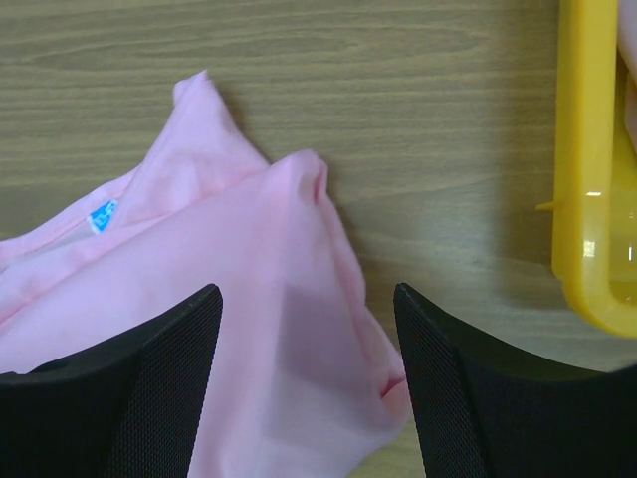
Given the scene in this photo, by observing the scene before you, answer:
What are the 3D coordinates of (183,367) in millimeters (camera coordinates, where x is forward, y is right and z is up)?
(107, -38, -35)

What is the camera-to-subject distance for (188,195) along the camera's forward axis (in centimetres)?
21.8

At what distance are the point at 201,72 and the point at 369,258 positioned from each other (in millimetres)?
137

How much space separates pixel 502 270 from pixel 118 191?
0.740 feet

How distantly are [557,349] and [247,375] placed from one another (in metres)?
0.158

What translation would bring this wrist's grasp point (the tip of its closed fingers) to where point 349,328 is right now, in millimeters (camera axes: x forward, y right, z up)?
(37, 20, -22)

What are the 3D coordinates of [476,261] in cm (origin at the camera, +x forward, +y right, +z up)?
(20.5, 8.2, -1.1)

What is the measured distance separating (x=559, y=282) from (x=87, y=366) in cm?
20.8

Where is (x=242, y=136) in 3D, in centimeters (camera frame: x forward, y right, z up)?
(21.6, -4.4, 5.8)

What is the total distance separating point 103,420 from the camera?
0.226 ft

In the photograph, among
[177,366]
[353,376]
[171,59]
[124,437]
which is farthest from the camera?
[171,59]

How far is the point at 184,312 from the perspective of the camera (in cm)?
11.3

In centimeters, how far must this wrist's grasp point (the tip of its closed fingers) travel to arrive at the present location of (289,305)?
4.1

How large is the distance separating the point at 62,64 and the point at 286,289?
21.1cm

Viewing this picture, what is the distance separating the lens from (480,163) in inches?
8.05

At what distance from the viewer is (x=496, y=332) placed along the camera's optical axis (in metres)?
0.203

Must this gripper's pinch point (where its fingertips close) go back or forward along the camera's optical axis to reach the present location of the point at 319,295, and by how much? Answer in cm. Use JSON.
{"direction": "forward", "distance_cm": 3.7}

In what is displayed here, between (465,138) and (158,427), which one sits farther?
(465,138)

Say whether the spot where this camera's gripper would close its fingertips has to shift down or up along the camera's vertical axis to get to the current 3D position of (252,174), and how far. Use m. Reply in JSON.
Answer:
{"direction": "up", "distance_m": 0.056}

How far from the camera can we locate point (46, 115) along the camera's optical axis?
250 mm

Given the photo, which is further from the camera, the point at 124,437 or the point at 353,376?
the point at 353,376

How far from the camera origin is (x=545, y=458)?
0.177 feet

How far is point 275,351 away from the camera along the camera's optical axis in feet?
0.607

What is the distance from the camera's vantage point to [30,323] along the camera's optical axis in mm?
218

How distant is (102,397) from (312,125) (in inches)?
7.10

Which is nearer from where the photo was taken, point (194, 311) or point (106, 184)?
point (194, 311)

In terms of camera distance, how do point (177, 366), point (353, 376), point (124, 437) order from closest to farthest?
point (124, 437) → point (177, 366) → point (353, 376)
